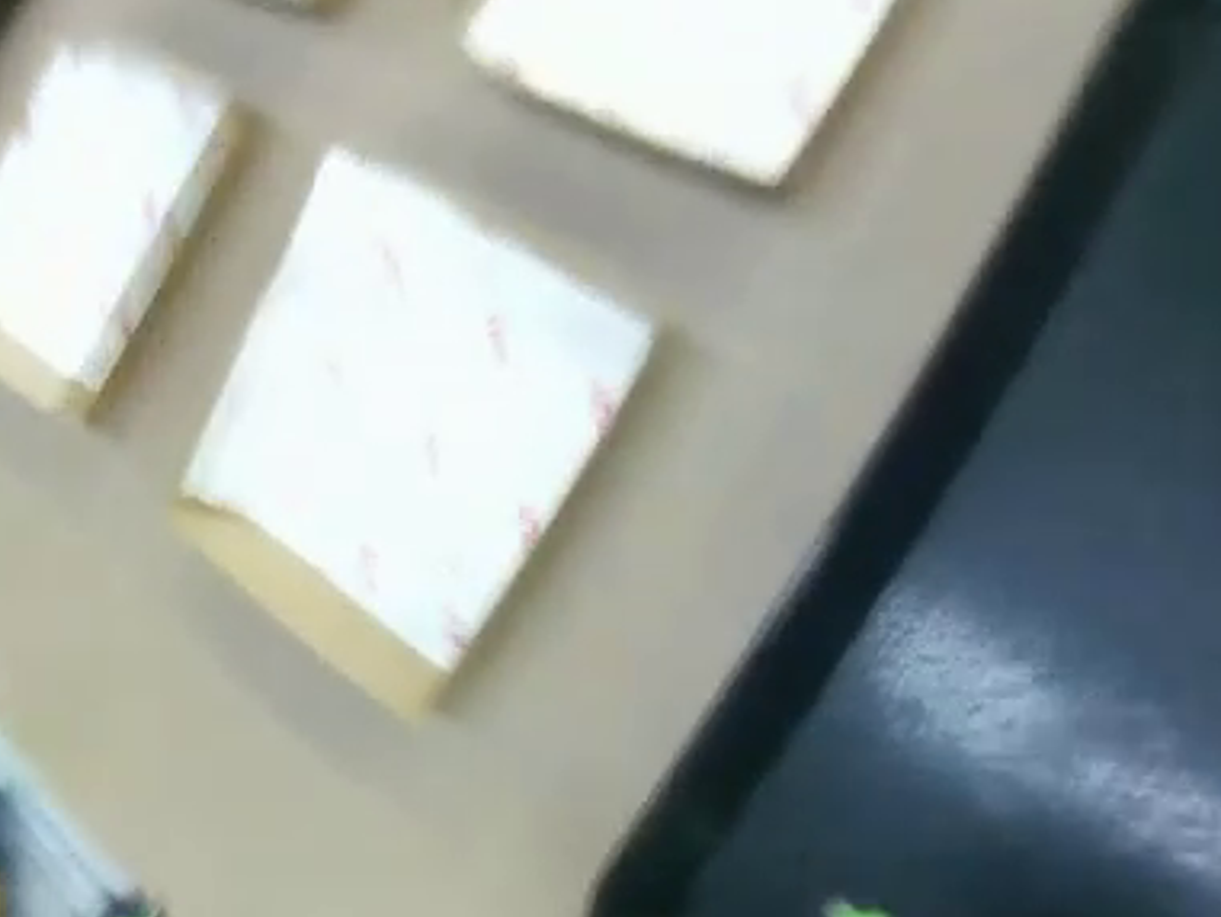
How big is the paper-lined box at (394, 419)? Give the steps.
Actual size ≈ 14.5 cm
Edge pixels: (278, 616), (504, 235)
Size in the image = √((504 − 278)² + (616 − 235)²) = 443 px
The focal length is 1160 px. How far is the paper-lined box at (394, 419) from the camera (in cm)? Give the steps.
Depth = focal length × actual size / size in the image = 1160 × 14.5 / 443 = 38.0 cm
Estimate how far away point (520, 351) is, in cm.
36.3
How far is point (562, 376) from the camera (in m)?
0.36
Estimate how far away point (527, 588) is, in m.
0.36
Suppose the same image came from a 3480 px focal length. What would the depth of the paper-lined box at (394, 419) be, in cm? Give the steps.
Depth = focal length × actual size / size in the image = 3480 × 14.5 / 443 = 113.9 cm
